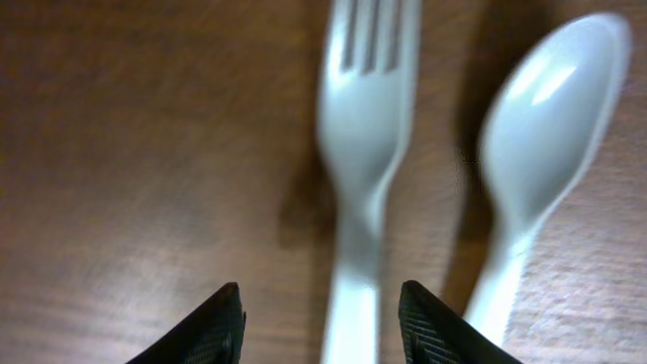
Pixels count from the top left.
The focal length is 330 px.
To bring the tool in line with the white fork at [369, 72], nudge it right.
Horizontally, the white spoon at [549, 116] is offset from the gripper to the right.
To be aimed dead at the white fork at [369, 72], I should move in my camera view up.
Only counting the approach direction, the white fork at [369, 72] is forward of the fingertip plane by one inch.
